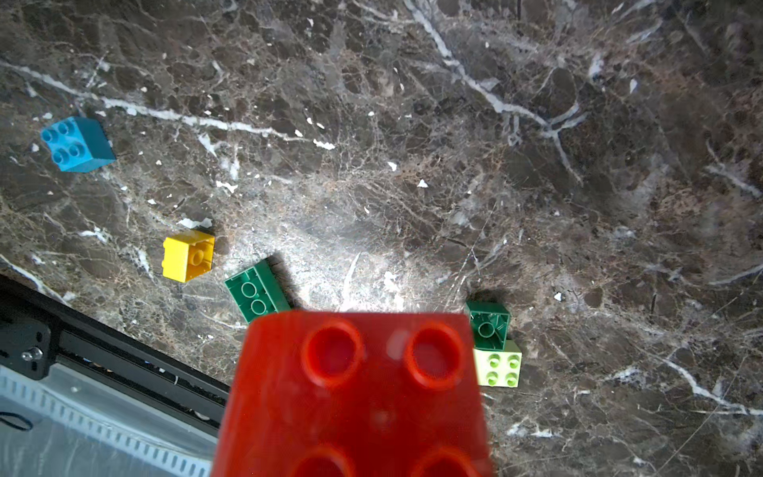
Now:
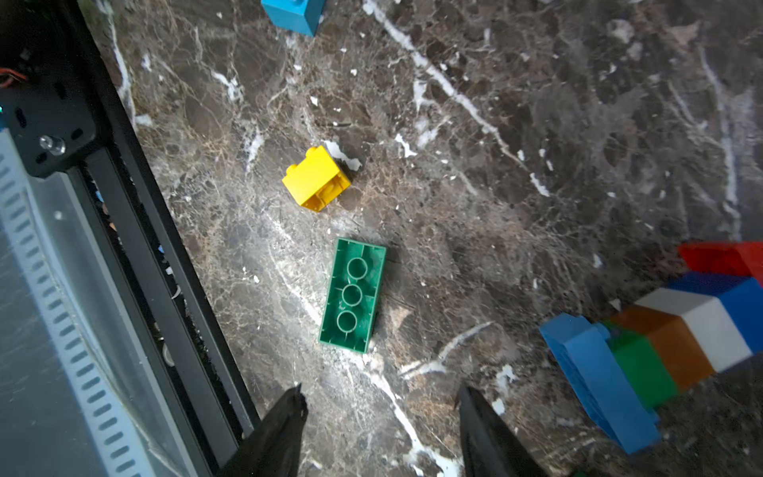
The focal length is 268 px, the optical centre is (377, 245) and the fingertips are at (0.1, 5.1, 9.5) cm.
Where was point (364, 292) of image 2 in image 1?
[263, 299]
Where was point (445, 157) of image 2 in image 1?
[255, 173]
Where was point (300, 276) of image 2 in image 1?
[232, 315]
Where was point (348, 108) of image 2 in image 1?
[175, 189]
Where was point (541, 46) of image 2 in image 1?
[255, 45]
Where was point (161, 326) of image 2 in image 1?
[184, 403]
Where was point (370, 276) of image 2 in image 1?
[260, 287]
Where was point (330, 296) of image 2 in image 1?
[247, 317]
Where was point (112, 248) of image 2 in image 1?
[120, 383]
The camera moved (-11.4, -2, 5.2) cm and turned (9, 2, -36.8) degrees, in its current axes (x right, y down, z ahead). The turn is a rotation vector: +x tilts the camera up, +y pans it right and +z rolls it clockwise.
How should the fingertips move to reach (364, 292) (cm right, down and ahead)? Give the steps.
In image 1: (263, 299)
Lens distortion: small
Corrected for the turn = (263, 299) rotated by (-9, -2, 36.8) degrees = (226, 256)
Shift in x = 226 - 364 = -138 px
Pixels from centre = 226 - 377 = -151 px
Depth = (focal length · move right - pixels from centre · move ahead) / shift = (268 · (-11.4) - (-151) · 5.2) / (-138) = (-3055.2 - (-785.2)) / (-138) = -2270 / (-138) = 16.4 cm
Right of the camera ≈ -0.8 cm
Down from the camera ≈ 2.7 cm
Offset = (right, down, depth) - fingertips = (-0.8, 2.7, 16.4) - (0.1, 5.1, 9.5) = (-0.9, -2.4, 6.9) cm
Between the fingers? no
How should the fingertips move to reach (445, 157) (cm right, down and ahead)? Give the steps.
In image 1: (255, 173)
Lens distortion: small
Corrected for the turn = (255, 173) rotated by (-9, -2, 36.8) degrees = (303, 155)
Shift in x = 303 - 445 = -142 px
Pixels from centre = 303 - 377 = -74 px
Depth = (focal length · move right - pixels from centre · move ahead) / shift = (268 · (-11.4) - (-74) · 5.2) / (-142) = (-3055.2 - (-384.8)) / (-142) = -2670.4 / (-142) = 18.8 cm
Right of the camera ≈ 4.8 cm
Down from the camera ≈ -5.8 cm
Offset = (right, down, depth) - fingertips = (4.8, -5.8, 18.8) - (0.1, 5.1, 9.5) = (4.7, -10.9, 9.3) cm
Between the fingers? no
